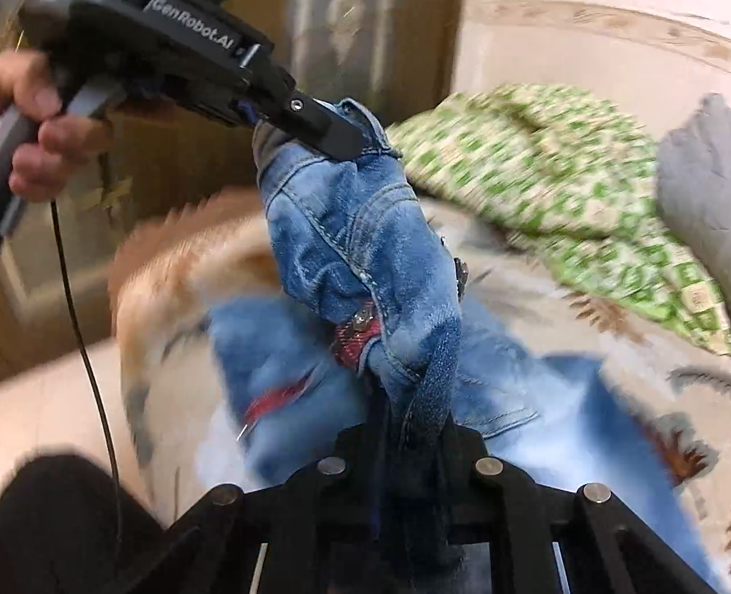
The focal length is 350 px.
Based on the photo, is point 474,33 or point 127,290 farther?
point 474,33

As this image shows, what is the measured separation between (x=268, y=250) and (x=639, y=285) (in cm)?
49.1

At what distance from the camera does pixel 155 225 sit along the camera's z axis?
48.4cm

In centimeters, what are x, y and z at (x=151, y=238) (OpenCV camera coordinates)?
(-32.6, -8.8, 45.7)

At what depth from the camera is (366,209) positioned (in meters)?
0.13

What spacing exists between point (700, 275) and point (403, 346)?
1.717 ft

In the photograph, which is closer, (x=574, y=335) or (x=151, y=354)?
(x=151, y=354)

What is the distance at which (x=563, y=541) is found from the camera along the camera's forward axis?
0.05 m

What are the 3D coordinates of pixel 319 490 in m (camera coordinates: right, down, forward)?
(-0.011, 0.041, 0.066)

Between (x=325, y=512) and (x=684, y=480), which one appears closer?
(x=325, y=512)

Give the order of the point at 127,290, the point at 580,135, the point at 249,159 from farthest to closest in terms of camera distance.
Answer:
the point at 249,159, the point at 580,135, the point at 127,290

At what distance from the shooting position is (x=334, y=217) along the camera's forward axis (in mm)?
134

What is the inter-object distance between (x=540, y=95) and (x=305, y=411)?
687 millimetres

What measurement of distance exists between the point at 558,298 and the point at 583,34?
0.87m

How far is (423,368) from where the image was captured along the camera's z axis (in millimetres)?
104

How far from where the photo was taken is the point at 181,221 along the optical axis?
19.16 inches

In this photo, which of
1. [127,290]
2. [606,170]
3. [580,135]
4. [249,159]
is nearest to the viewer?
[127,290]

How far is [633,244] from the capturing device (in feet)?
1.31

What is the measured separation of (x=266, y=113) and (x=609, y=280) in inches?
17.64

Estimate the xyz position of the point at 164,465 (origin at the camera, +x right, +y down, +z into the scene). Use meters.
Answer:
(-0.150, 0.119, 0.205)

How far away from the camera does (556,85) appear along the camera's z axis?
0.56 metres

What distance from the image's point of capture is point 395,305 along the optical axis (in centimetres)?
11.4

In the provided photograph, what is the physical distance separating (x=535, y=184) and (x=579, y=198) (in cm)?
7.6
